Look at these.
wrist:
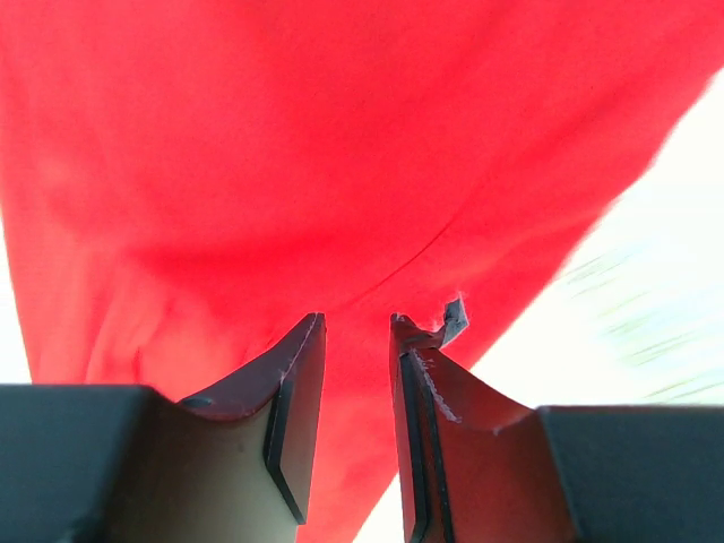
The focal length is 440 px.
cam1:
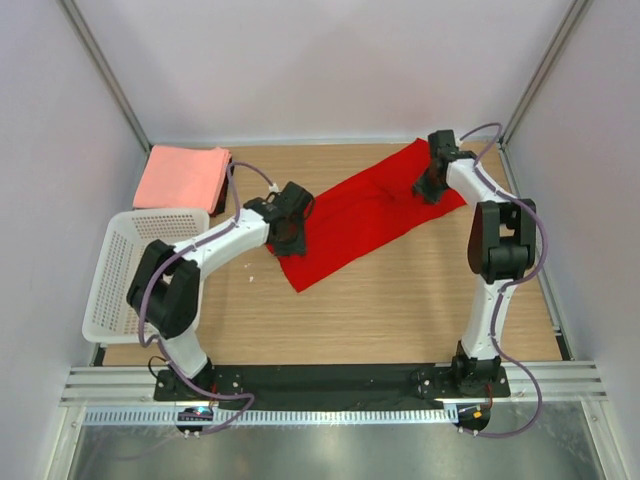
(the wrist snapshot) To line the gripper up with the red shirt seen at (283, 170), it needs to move 3.0 cm to the left.
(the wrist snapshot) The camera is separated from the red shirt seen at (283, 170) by 18.0 cm.
